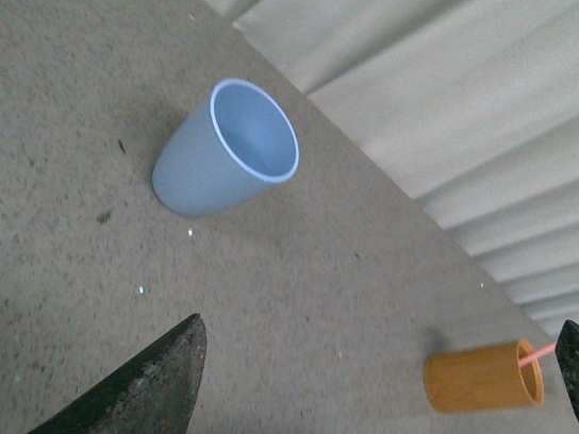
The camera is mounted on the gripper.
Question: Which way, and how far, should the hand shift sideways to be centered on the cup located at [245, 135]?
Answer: 87 millimetres to the left

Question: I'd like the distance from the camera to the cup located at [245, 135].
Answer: 346 millimetres

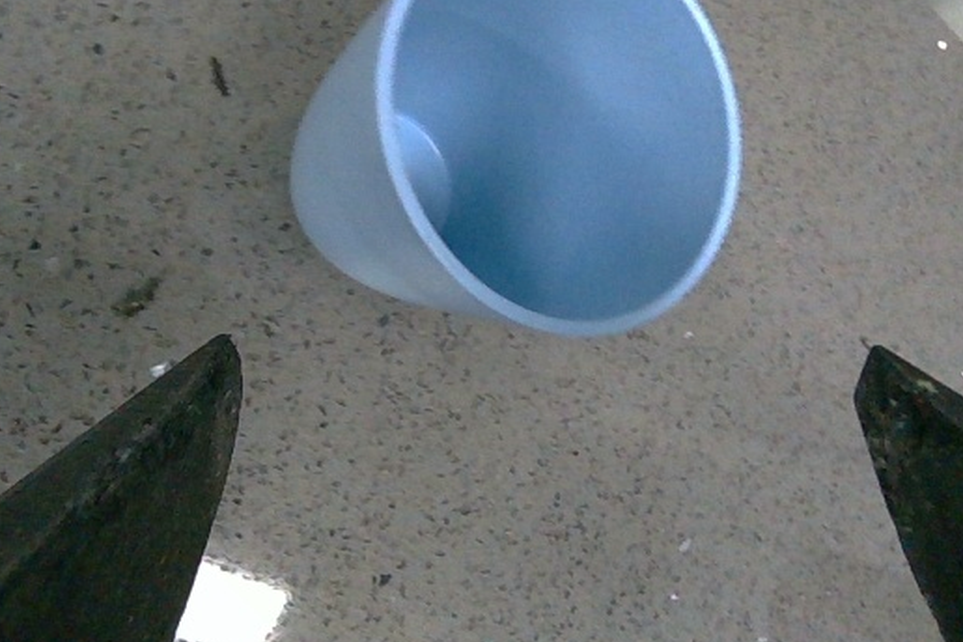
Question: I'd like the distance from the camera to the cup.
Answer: 208 millimetres

